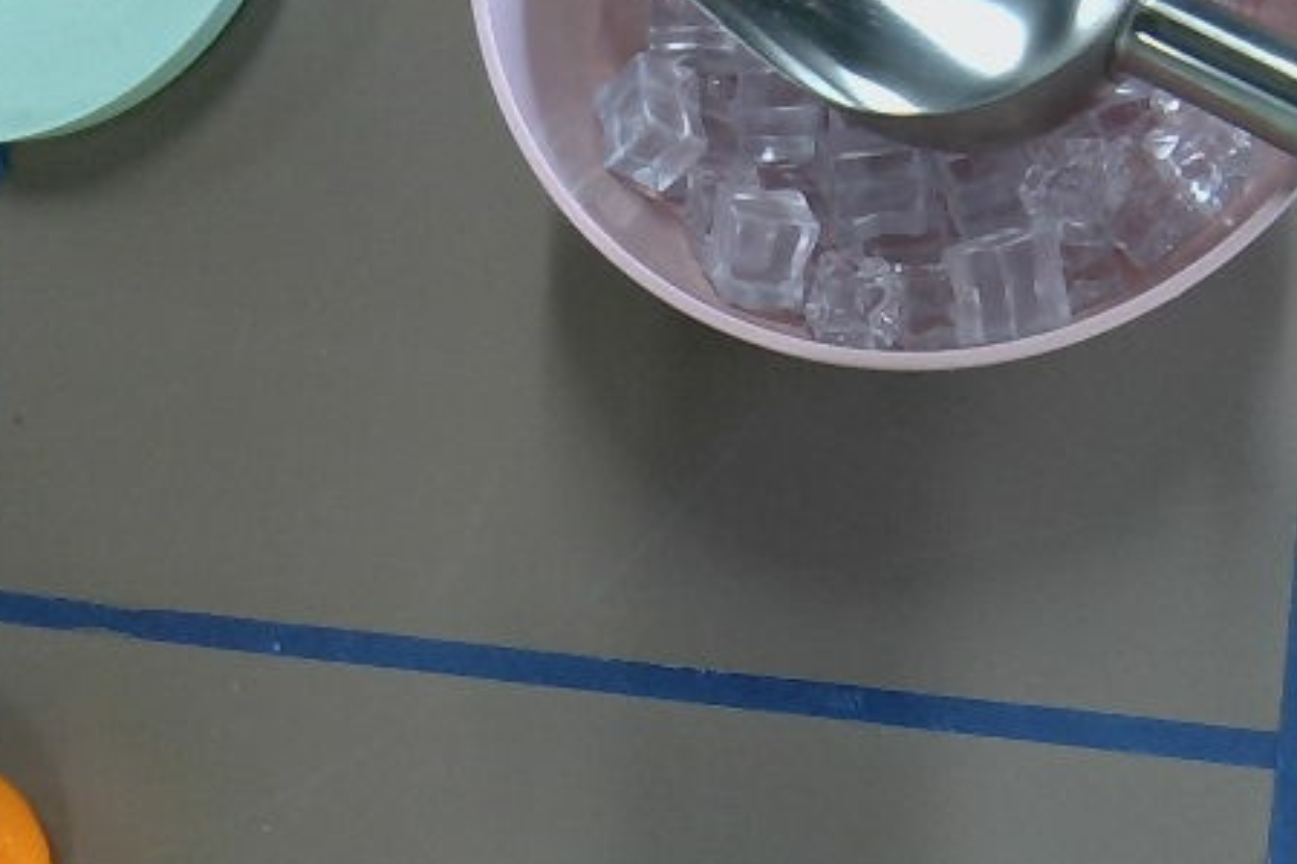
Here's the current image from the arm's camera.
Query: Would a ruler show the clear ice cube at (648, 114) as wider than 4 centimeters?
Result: no
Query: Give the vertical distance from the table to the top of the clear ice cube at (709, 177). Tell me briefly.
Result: Its top is 5.2 centimeters up.
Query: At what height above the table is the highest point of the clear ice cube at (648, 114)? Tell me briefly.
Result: Its top is 6.1 centimeters up.
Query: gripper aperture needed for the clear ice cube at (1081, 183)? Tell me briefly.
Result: About 2.2 centimeters.
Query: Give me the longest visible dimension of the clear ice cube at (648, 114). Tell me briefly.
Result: Approximately 3.6 centimeters.
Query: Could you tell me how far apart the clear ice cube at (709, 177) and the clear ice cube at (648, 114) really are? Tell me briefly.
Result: They're about 2.1 centimeters apart.
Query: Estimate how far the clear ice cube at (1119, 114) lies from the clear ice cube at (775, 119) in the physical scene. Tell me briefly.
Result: Around 8.4 centimeters.
